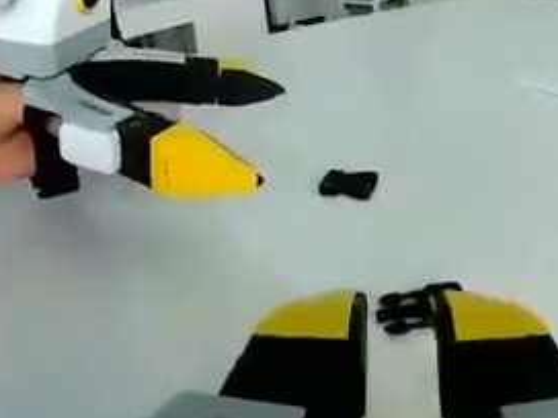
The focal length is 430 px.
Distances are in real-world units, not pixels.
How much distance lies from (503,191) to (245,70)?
18.3 cm

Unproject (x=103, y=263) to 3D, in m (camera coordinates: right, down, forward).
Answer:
(-0.094, 0.032, 0.217)

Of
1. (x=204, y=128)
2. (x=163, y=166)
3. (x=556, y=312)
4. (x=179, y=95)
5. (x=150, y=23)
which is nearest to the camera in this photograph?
(x=556, y=312)

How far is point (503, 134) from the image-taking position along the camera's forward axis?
0.829 feet

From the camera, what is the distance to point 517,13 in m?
0.60

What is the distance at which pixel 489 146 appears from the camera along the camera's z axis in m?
0.24

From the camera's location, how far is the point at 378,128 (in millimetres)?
297

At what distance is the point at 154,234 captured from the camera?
0.764 ft

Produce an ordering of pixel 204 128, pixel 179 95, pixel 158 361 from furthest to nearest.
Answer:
pixel 204 128, pixel 179 95, pixel 158 361

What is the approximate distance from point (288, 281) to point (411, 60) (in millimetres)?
340

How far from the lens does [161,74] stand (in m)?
0.26

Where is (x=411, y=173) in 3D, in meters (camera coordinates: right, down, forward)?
(0.075, -0.020, 0.238)

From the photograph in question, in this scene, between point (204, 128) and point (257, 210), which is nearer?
point (257, 210)

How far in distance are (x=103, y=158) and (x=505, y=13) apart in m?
0.69

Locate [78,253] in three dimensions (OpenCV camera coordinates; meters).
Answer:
(-0.115, 0.030, 0.228)

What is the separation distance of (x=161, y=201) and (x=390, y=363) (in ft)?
0.56

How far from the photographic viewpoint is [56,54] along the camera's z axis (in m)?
0.20

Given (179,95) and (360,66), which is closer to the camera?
(179,95)

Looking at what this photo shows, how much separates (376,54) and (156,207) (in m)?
0.34

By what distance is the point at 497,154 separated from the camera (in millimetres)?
234

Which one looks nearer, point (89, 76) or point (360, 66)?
point (89, 76)

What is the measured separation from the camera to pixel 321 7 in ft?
15.21

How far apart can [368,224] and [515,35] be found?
0.44 m
